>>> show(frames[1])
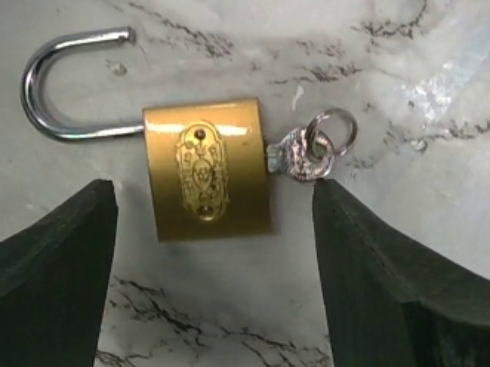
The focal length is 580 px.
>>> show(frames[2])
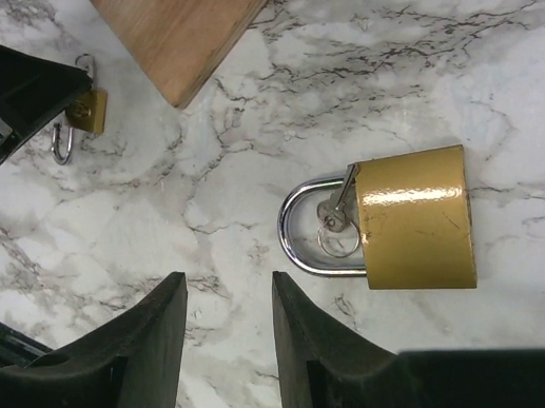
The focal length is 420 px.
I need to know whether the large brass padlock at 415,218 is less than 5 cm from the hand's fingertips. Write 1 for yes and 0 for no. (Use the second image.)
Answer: 0
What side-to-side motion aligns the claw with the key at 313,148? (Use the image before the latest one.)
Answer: right: 2.7 cm
